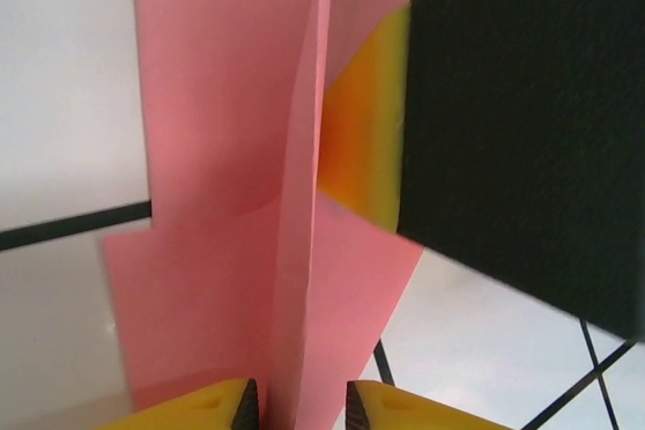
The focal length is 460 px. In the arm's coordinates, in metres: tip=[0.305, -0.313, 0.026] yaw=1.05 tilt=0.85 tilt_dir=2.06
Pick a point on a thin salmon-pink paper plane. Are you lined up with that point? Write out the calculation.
Thin salmon-pink paper plane: at (253, 277)
Spot straight below the gripper: (288, 397)
Gap right in the image ≈ -0.004 m
Gap up in the image ≈ 0.027 m
Image right, in the arm's axes = (cos(yaw), sin(yaw)) = (cos(1.05), sin(1.05)) = (0.498, 0.867)
Image up, in the arm's axes = (-sin(yaw), cos(yaw)) = (-0.867, 0.498)
Move = gap right × image right + gap up × image up = -0.004 × (0.498, 0.867) + 0.027 × (-0.867, 0.498) = (-0.025, 0.010) m
Target = tip + move = (0.305, -0.313) + (-0.025, 0.010) = (0.280, -0.303) m
Distance to move = √((-0.025)² + 0.010²) = 0.027 m
Lined up (within 0.02 m)? 0.027 ≥ 0.02, so no
